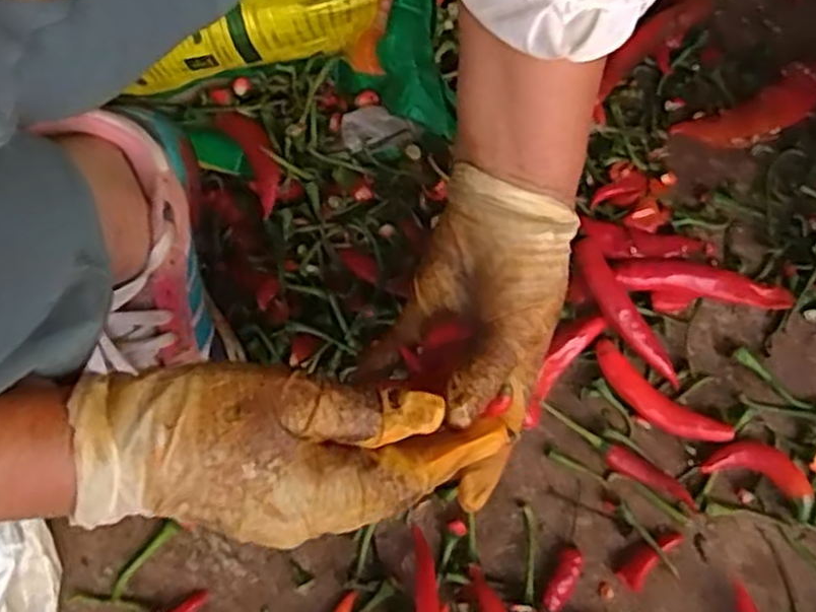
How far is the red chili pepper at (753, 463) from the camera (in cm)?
46.7
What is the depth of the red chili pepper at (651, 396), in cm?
48.0
